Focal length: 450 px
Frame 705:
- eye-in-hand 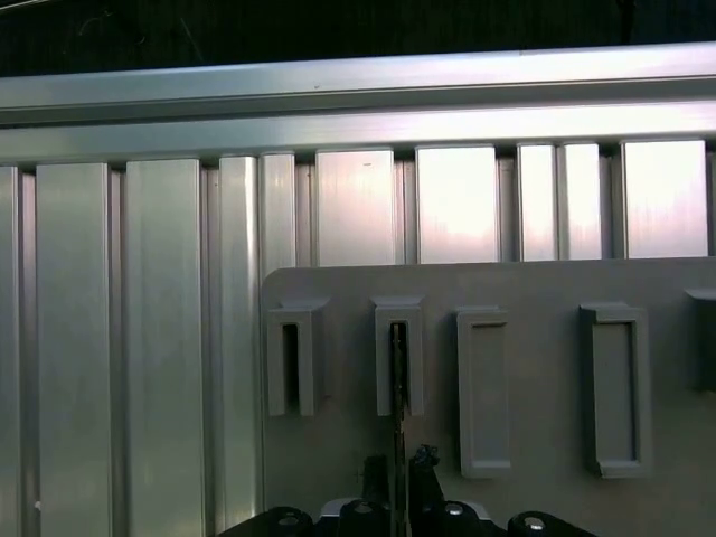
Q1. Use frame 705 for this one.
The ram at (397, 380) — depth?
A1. 15.1 centimeters

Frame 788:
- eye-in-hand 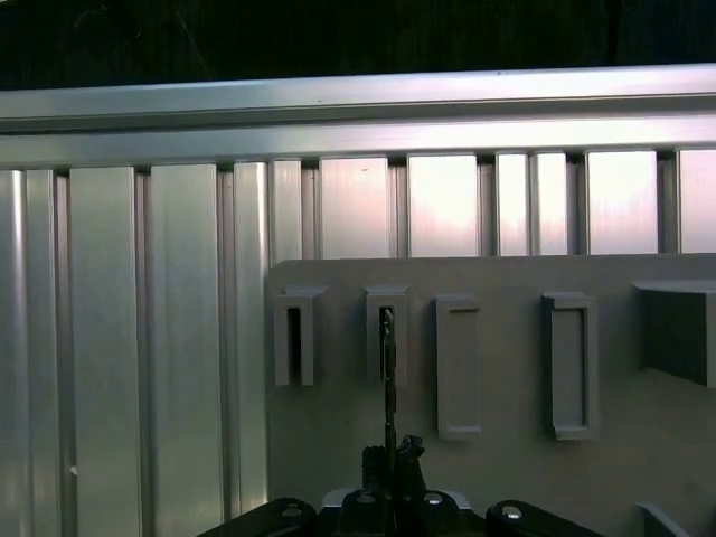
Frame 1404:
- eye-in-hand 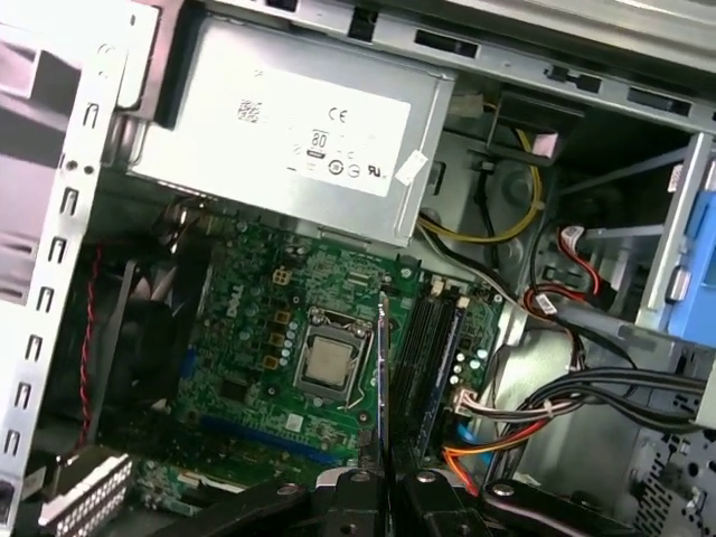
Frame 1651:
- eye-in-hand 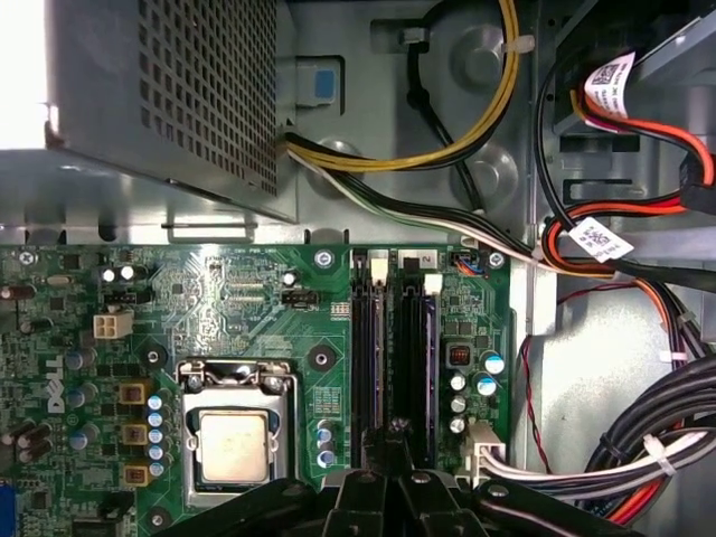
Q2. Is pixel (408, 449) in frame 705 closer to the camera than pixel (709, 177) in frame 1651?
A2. no

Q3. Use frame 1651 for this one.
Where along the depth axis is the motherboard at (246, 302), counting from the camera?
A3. 19.2 centimeters

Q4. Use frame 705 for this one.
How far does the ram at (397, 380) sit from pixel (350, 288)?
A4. 4.0 centimeters

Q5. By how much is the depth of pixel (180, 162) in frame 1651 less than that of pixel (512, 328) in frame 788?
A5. 11.0 centimeters

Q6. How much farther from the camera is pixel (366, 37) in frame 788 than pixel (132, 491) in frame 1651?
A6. 81.4 centimeters

